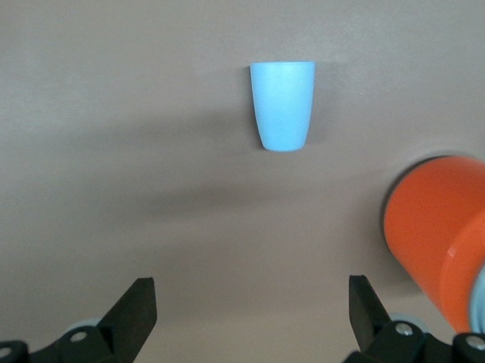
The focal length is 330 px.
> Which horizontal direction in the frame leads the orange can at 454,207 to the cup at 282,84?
Left
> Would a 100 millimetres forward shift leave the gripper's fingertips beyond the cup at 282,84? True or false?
False
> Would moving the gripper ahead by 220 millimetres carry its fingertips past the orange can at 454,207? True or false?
True
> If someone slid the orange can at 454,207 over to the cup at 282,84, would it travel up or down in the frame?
Up
